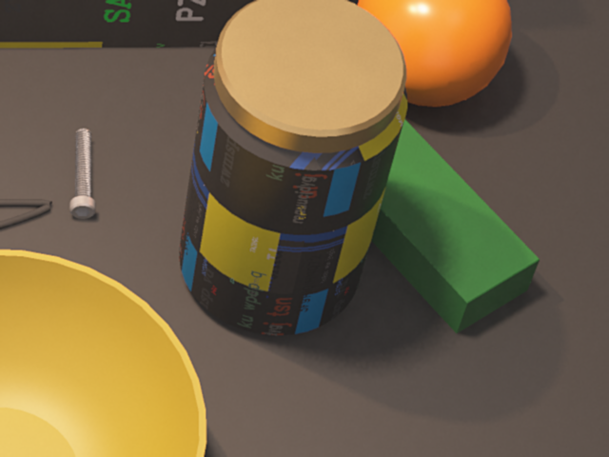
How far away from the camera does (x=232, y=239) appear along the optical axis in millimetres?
863

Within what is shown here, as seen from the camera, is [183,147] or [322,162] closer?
[322,162]

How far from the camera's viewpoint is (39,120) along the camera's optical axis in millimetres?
977

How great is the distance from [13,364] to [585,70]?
1.199ft

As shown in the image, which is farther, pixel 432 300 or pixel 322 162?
pixel 432 300

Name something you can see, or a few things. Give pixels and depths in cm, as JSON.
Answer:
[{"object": "bolt", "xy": [83, 177], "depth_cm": 94.8}]

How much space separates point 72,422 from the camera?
2.851ft

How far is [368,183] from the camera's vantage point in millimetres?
838

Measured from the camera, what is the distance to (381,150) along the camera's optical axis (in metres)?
0.823

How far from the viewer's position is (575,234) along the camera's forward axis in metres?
0.981

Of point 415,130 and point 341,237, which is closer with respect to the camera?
point 341,237

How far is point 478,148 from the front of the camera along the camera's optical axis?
3.303 feet

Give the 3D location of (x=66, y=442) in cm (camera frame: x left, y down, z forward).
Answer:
(10.7, 9.6, 86.4)

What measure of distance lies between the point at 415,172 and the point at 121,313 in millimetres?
179

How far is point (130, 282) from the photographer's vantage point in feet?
3.037

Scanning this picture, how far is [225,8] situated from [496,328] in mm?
219

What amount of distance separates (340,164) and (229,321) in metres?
0.129

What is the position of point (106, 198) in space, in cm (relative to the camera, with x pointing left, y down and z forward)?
(9.8, -1.5, 95.4)
